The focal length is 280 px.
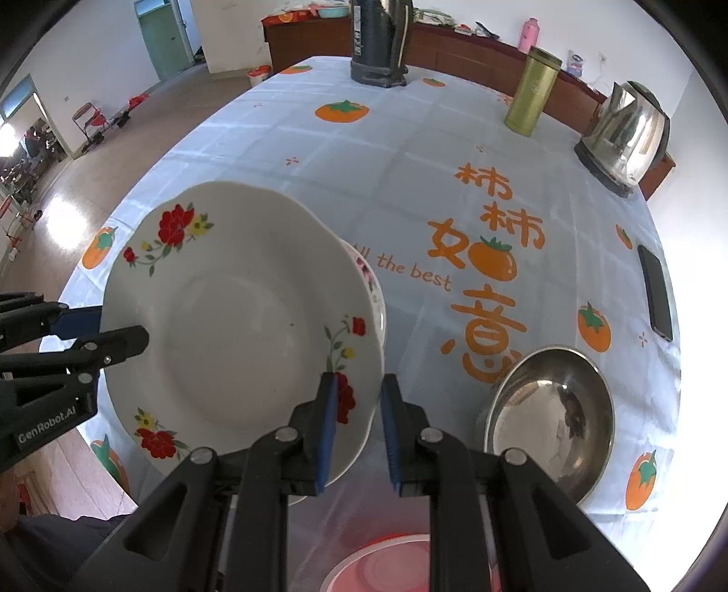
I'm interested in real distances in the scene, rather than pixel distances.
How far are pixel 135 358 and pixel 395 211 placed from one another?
27.3 cm

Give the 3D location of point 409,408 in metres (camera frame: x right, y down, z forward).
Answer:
(0.019, 0.035, 0.094)

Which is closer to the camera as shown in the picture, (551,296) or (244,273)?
(244,273)

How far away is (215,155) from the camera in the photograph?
345 millimetres

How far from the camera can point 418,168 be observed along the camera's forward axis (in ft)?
1.029

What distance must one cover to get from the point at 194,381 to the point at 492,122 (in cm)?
58.0

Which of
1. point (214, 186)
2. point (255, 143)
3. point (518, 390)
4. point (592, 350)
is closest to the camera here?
point (214, 186)

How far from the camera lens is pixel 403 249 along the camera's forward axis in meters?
0.264

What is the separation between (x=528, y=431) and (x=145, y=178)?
2.038 feet

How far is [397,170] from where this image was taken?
12.29 inches

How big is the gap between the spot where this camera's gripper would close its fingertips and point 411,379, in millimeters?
99

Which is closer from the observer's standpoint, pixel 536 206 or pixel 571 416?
pixel 571 416

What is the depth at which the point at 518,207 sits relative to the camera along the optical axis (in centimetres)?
29.2

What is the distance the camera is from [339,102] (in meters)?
0.395

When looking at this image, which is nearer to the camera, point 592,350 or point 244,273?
point 244,273

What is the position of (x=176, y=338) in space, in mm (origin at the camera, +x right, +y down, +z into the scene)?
(-111, 16, 147)

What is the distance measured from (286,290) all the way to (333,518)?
0.575 feet

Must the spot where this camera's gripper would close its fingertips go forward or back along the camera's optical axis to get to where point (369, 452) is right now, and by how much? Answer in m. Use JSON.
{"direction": "forward", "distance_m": 0.065}

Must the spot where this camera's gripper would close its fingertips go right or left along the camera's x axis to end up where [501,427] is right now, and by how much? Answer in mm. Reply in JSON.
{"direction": "right", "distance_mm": 106}

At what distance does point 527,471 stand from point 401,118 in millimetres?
473

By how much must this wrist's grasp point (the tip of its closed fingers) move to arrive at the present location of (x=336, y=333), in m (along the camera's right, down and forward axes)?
(-0.010, -0.027, 0.000)

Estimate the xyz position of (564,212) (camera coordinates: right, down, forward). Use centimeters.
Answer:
(29.4, -13.9, 29.4)

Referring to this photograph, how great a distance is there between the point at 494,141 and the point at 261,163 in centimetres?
36.4

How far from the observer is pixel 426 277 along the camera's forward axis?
251 millimetres

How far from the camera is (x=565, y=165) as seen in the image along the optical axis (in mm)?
346

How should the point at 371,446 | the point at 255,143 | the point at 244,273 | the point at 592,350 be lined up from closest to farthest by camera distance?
the point at 244,273 < the point at 371,446 < the point at 592,350 < the point at 255,143

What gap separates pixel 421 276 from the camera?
252 millimetres
